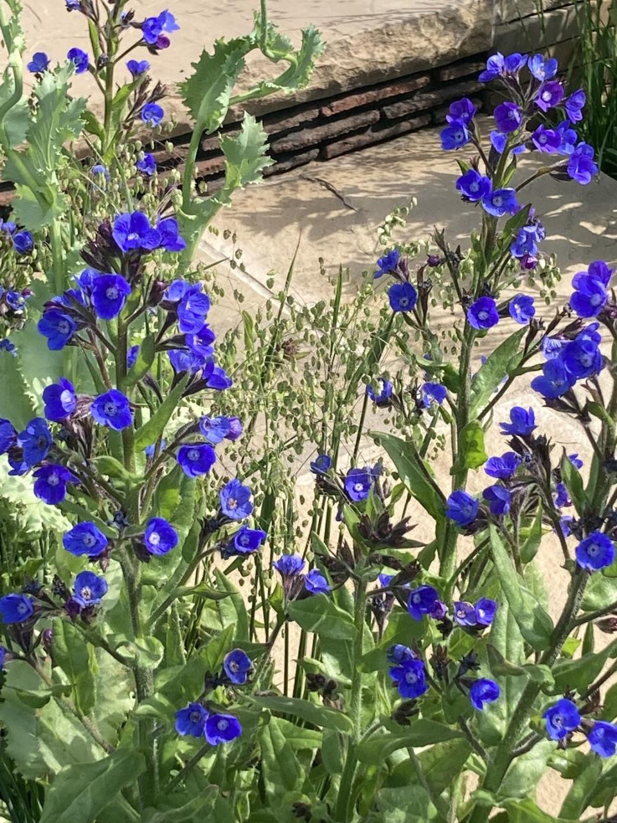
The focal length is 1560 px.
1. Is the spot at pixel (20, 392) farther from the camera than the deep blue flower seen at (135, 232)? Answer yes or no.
Yes
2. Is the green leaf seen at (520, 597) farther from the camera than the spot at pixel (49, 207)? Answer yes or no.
No
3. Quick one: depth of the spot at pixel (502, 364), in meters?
Approximately 0.856 meters.
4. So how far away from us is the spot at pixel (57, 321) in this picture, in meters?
It's 0.695 meters away.
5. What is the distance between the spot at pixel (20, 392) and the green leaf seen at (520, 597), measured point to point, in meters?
Approximately 0.337 meters.
